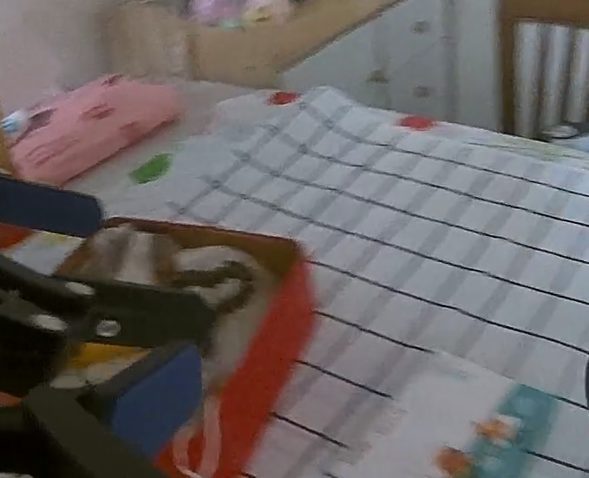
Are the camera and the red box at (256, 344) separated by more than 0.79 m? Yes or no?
No
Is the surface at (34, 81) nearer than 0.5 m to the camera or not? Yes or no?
No
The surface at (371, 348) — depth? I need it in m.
The surface at (371, 348) lies at roughly 0.445 m from the camera.
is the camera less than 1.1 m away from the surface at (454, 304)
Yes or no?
Yes
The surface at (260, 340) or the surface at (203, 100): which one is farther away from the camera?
Between the surface at (260, 340) and the surface at (203, 100), the greater distance from the camera belongs to the surface at (203, 100).
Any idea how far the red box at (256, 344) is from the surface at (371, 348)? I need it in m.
Measured point to point, the red box at (256, 344) and the surface at (371, 348) are 0.102 m apart.
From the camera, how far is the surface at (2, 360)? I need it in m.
The camera sees the surface at (2, 360) at a depth of 0.135 m.
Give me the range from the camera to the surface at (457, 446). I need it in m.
In this image, the depth of the surface at (457, 446) is roughly 0.339 m.
